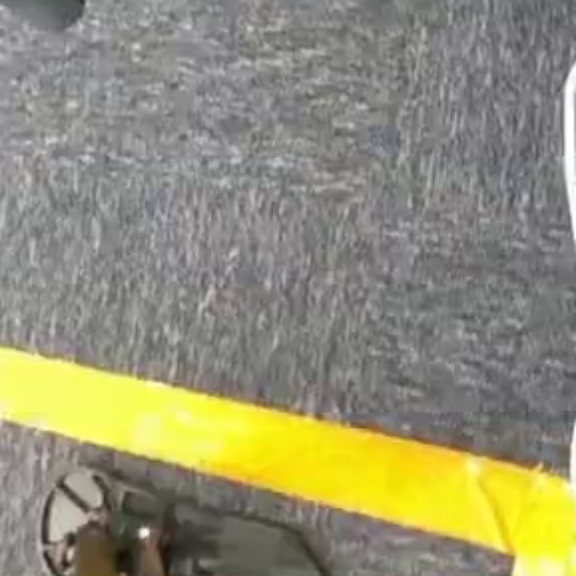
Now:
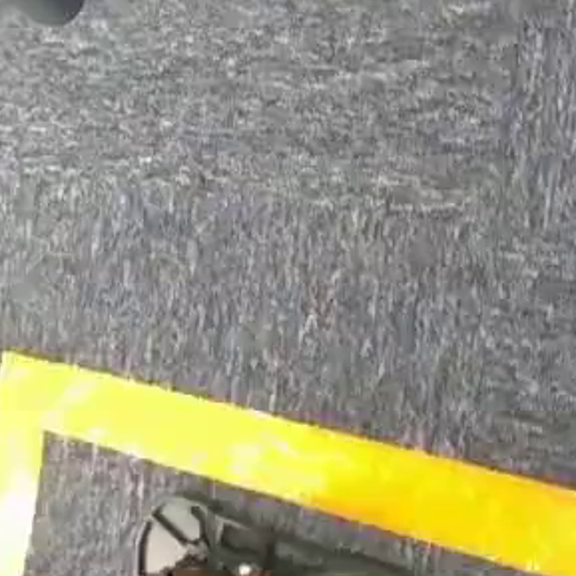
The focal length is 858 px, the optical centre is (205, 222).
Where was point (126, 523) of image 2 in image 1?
[30, 493]
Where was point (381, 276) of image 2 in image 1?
[276, 252]
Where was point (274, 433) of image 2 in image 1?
[174, 403]
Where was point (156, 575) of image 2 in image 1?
[59, 542]
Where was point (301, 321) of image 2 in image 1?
[201, 296]
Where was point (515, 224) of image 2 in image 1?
[399, 204]
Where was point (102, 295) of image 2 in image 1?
[8, 273]
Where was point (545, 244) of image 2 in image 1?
[426, 222]
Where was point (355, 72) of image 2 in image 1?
[254, 59]
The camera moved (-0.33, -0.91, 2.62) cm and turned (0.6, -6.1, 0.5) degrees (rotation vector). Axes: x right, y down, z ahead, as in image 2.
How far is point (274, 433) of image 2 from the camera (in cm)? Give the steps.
Same point in image 1: (174, 403)
Lens distortion: small
Corrected for the turn = (174, 403) rotated by (-0.6, 6.1, -0.5) degrees = (267, 413)
Parallax in y = 413 - 433 = -20 px
Pixels from centre = 413 - 222 = 191 px
Depth = (focal length × move down - pixels from centre × move ahead) / parallax = (858 × (-0.91) - 191 × 2.62) / (-20) = (-780.78 - 500.42) / (-20) = -1281.2 / (-20) = 64.1 cm
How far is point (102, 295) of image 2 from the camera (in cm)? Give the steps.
Same point in image 1: (8, 273)
Lens distortion: small
Corrected for the turn = (8, 273) rotated by (-0.6, 6.1, -0.5) degrees = (103, 282)
Parallax in y = 282 - 295 = -13 px
Pixels from centre = 282 - 222 = 60 px
Depth = (focal length × move down - pixels from centre × move ahead) / parallax = (858 × (-0.91) - 60 × 2.62) / (-13) = (-780.78 - 157.2) / (-13) = -937.98 / (-13) = 72.2 cm
